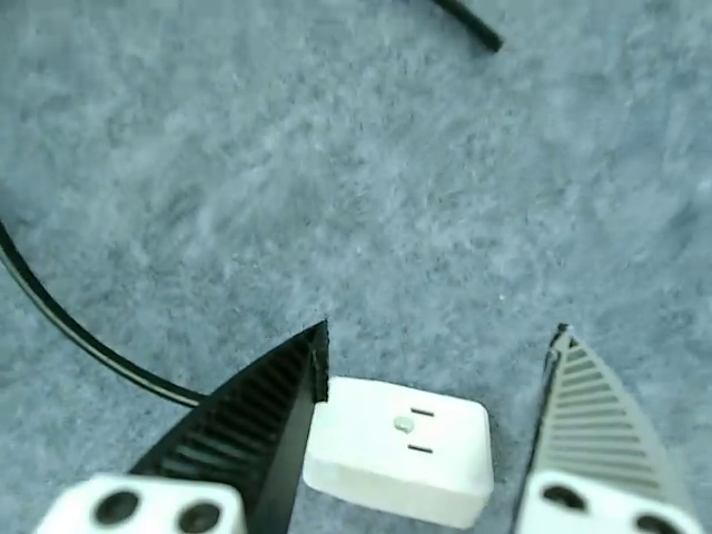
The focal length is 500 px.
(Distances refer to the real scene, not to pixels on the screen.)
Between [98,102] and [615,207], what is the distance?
0.462 ft

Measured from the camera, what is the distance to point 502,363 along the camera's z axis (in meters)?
0.151

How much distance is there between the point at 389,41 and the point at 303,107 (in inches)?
1.07

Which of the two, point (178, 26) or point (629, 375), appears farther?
point (629, 375)

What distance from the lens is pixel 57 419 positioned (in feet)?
0.526

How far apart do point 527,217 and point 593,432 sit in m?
0.065

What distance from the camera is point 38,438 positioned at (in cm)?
16.2

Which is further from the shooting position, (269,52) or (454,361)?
(454,361)

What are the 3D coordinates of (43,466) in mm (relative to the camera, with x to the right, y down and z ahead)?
(-102, 66, 165)

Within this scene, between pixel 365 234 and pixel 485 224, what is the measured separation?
1.31 inches

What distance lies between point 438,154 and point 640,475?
0.283 feet

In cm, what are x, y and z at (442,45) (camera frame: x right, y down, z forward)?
(2.2, -5.6, 12.6)

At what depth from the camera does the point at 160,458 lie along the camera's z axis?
0.082 metres

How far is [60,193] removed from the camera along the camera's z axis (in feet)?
0.460

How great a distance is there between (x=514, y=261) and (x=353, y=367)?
0.186 feet

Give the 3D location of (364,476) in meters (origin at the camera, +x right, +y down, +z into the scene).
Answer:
(0.002, 0.053, 0.128)

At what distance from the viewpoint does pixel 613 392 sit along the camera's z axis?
9.8 centimetres

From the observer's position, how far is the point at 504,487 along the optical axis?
0.535 feet

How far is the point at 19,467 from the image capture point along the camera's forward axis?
0.165m

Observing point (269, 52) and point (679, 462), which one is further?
point (679, 462)

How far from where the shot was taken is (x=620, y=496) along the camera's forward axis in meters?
0.074
